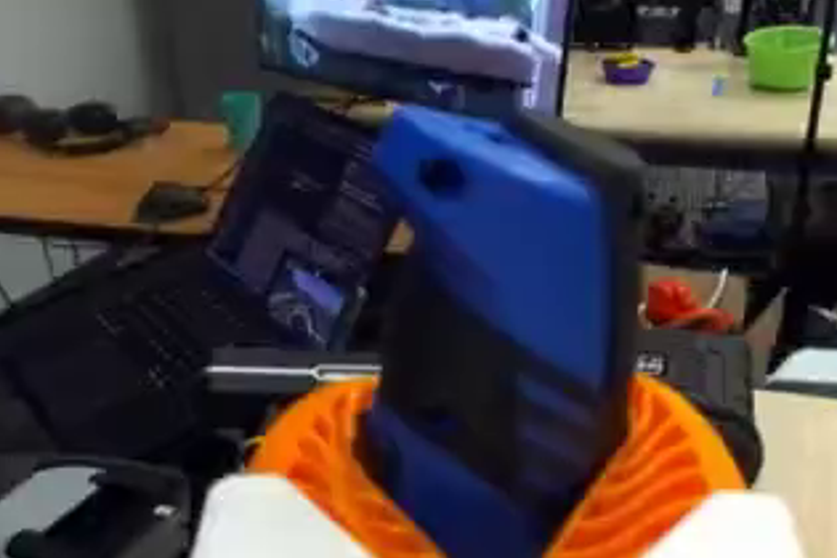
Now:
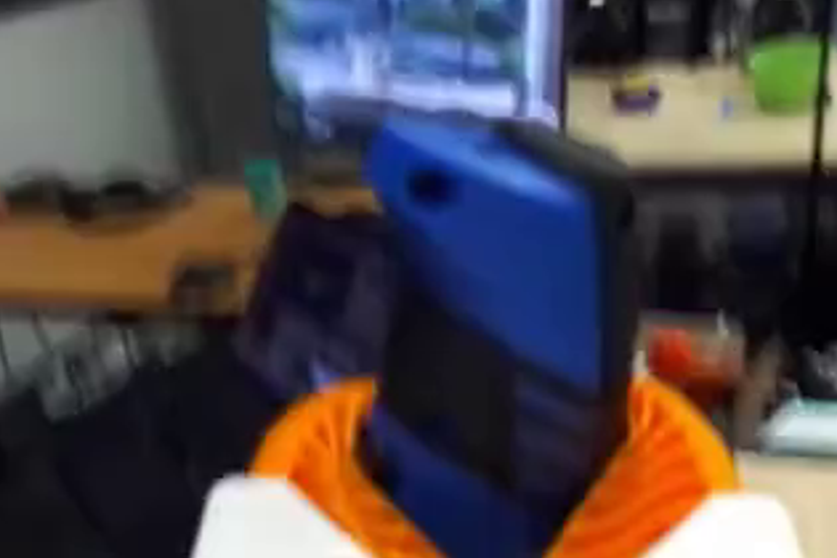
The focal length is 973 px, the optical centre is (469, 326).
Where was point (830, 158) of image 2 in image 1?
[823, 137]
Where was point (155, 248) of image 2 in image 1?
[121, 174]
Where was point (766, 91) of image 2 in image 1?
[759, 73]
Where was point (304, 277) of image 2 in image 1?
[287, 181]
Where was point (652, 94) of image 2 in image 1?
[644, 63]
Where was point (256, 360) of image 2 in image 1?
[231, 264]
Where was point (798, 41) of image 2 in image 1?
[795, 24]
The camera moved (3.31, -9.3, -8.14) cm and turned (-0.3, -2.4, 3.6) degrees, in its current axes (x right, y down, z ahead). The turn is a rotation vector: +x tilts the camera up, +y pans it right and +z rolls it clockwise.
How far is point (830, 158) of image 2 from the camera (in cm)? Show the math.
Match in image 1: (823, 137)
Lens distortion: small
Without the rotation = (823, 137) rotated by (0.3, 2.4, -3.6) degrees = (857, 105)
Shift in y = 105 - 158 = -53 px
Pixels from centre = 105 - 326 = -221 px
Depth = (focal length * move down - pixels from centre * move ahead) / shift = (973 * (-9.3) - (-221) * (-8.14)) / (-53) = (-9048.9 - 1798.94) / (-53) = -10847.84 / (-53) = 204.7 cm
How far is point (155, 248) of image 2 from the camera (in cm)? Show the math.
Match in image 1: (121, 174)
Lens distortion: small
Without the rotation = (121, 174) rotated by (0.3, 2.4, -3.6) degrees = (157, 192)
Shift in y = 192 - 248 = -56 px
Pixels from centre = 192 - 326 = -134 px
Depth = (focal length * move down - pixels from centre * move ahead) / shift = (973 * (-9.3) - (-134) * (-8.14)) / (-56) = (-9048.9 - 1090.76) / (-56) = -10139.66 / (-56) = 181.1 cm
